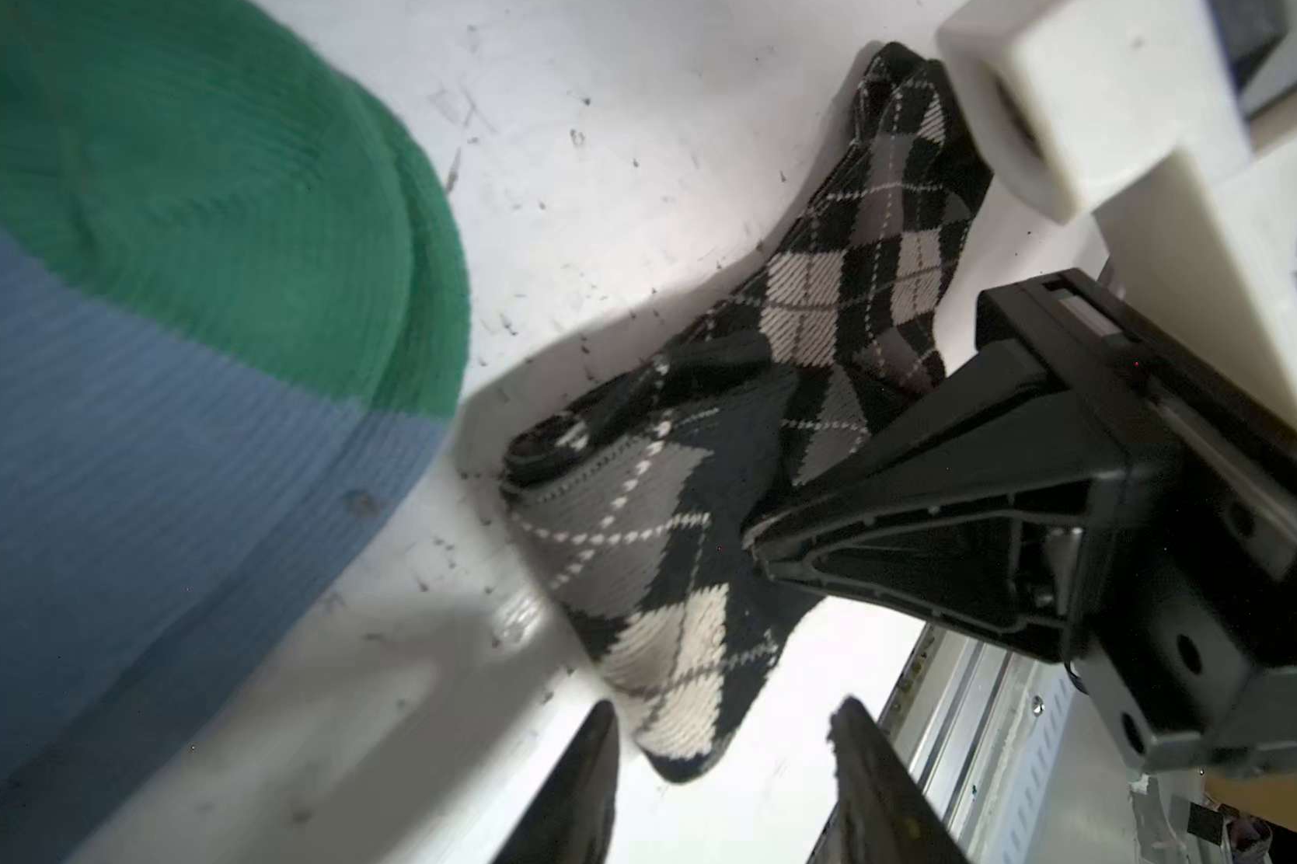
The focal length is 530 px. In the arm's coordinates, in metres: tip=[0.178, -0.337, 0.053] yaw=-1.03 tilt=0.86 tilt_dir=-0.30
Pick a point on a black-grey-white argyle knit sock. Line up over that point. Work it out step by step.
Black-grey-white argyle knit sock: pixel (637, 480)
Spot straight below the gripper: (653, 690)
Error right in the picture: about -0.010 m
Error up in the picture: about 0.042 m
Picture right, in the arm's axes = (cos(yaw), sin(yaw)) = (cos(-1.03), sin(-1.03)) = (0.515, -0.857)
Picture up, in the arm's axes = (-sin(yaw), cos(yaw)) = (0.857, 0.515)
Move = error right * picture right + error up * picture up = -0.010 * (0.515, -0.857) + 0.042 * (0.857, 0.515) = (0.031, 0.030) m
Goal = tip + move = (0.178, -0.337) + (0.031, 0.030) = (0.209, -0.307) m
Length of the move = sqrt(0.031^2 + 0.030^2) = 0.043 m
Lined up before the move (within 0.02 m)? 0.043 >= 0.02, so no
